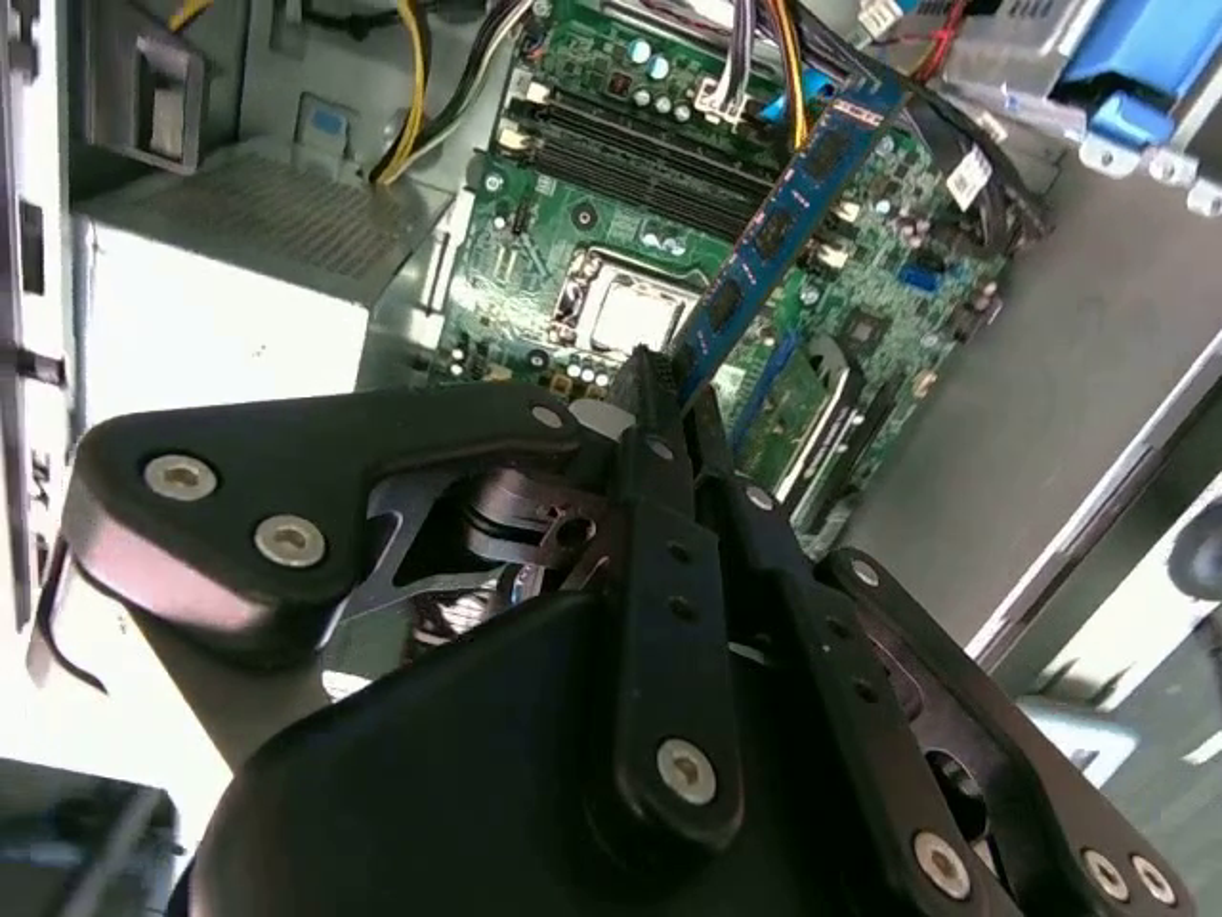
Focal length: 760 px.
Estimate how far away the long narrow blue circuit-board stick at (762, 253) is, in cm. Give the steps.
True size ≈ 6.8 cm
Edge pixels: (676, 380), (883, 78)
Size in pixels = √((883 − 676)² + (380 − 78)²) = 366 px
Distance from the camera = focal length × true size ÷ size in pixels = 760 × 6.8 ÷ 366 = 14.1 cm
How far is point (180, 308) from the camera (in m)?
0.218
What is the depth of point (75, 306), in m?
0.216
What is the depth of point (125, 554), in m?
0.069
